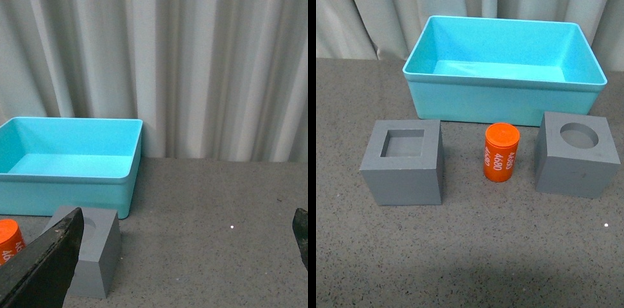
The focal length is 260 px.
Input: What's the distance to the box at (53, 167) from the camera position?
a. 61 centimeters
b. 14 centimeters
c. 29 centimeters
Output: a
Input: What distance is point (69, 203) from the camera at?
a. 45 centimeters
b. 88 centimeters
Output: a
Input: hey which is further back, the round-hole cube at (94, 257) or point (62, 44)
a. the round-hole cube at (94, 257)
b. point (62, 44)
Output: b
Input: Compute the norm of the vector from the cylinder at (3, 241) to the box at (53, 167).
a. 30 centimeters
b. 18 centimeters
Output: a
Input: point (113, 113) vs the cylinder at (3, 241), which is further away
a. the cylinder at (3, 241)
b. point (113, 113)
Output: b
